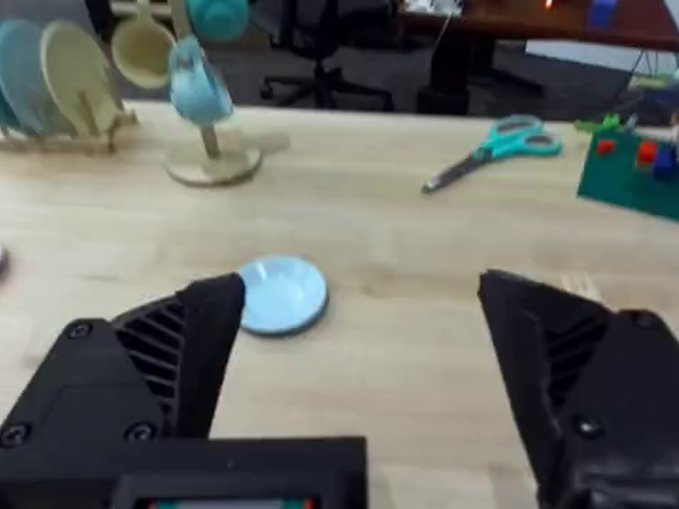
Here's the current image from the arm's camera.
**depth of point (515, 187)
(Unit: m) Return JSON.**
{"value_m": 0.53}

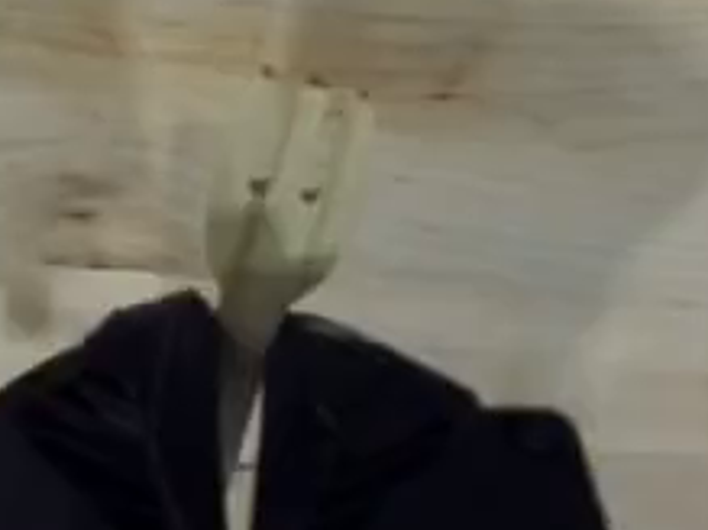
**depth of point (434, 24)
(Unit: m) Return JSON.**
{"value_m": 0.33}

